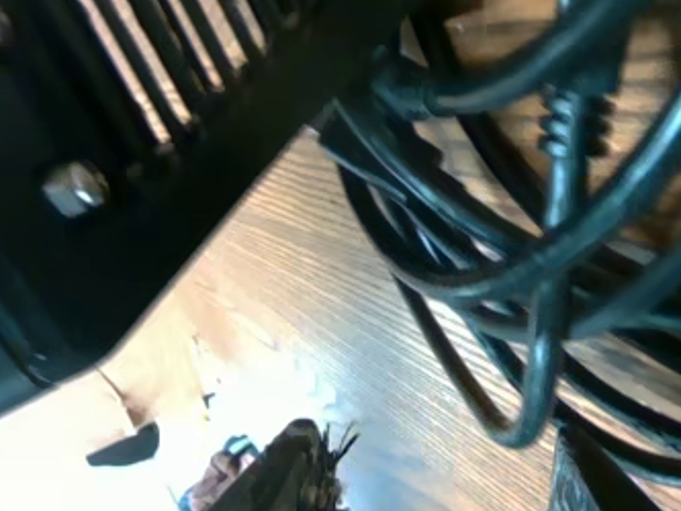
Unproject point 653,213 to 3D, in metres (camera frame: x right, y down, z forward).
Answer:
(0.047, -0.006, 0.093)

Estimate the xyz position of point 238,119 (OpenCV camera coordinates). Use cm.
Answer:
(-1.3, -1.8, 9.0)

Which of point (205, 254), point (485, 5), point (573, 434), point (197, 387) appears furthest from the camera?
point (197, 387)

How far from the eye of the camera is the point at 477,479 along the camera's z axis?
21.0 cm

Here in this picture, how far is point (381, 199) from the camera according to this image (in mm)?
138

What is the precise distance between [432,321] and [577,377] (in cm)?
6.5

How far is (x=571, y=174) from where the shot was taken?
76mm

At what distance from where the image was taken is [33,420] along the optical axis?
0.84 m

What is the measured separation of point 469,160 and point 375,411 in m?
0.17

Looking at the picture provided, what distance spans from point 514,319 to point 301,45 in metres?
0.06

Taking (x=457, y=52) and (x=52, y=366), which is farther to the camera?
(x=457, y=52)

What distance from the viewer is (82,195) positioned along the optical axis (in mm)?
83

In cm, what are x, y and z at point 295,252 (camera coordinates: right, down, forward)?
(-1.8, -0.2, 28.9)

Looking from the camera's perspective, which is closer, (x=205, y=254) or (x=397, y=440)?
(x=397, y=440)

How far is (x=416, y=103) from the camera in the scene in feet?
0.33

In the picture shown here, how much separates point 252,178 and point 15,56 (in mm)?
30

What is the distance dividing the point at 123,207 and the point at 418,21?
6.5cm

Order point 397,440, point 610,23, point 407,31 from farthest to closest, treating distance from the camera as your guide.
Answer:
1. point 397,440
2. point 407,31
3. point 610,23

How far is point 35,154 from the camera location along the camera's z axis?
0.08 metres

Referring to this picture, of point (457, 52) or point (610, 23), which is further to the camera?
point (457, 52)

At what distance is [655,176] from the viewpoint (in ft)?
0.22

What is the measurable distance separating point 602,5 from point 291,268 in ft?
0.82

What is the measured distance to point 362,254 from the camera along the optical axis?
0.21m
